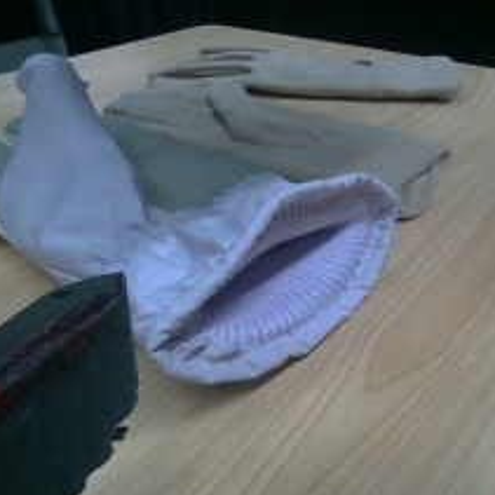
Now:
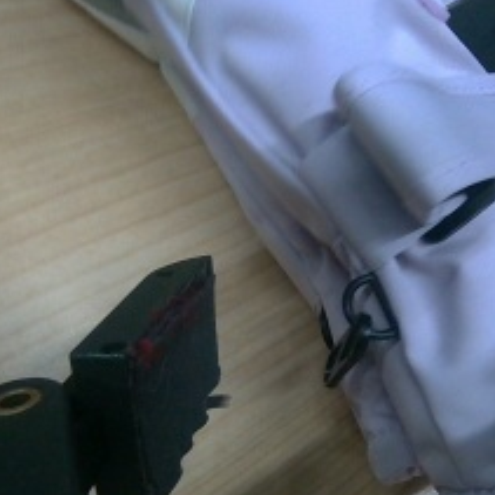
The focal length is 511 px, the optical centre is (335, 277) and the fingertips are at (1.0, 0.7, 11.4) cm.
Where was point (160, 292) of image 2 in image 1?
[44, 318]
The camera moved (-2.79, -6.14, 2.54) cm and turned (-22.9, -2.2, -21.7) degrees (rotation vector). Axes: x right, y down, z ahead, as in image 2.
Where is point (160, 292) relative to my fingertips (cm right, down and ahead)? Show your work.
In image 1: (44, 318)
Lens distortion: small
Corrected for the turn = (44, 318) rotated by (22.9, 2.2, 21.7) degrees = (90, -5)
Disparity in y = -5 - 292 = -297 px
Pixels from centre = -5 - 277 = -282 px
Depth = (focal length · move down - pixels from centre · move ahead) / disparity = (511 · (-6.14) - (-282) · 2.54) / (-297) = (-3137.54 - (-716.28)) / (-297) = -2421.26 / (-297) = 8.2 cm
Right of the camera = (x - centre x) · depth / focal length = (160 - 335) · 8.2 / 511 = -2.8 cm
Down from the camera = (y - centre y) · depth / focal length = (292 - 277) · 8.2 / 511 = 0.2 cm
Offset = (right, down, depth) - fingertips = (-2.8, 0.2, 8.2) - (1.0, 0.7, 11.4) = (-3.8, -0.5, -3.2) cm
Would the fingertips close on that exact spot? maybe
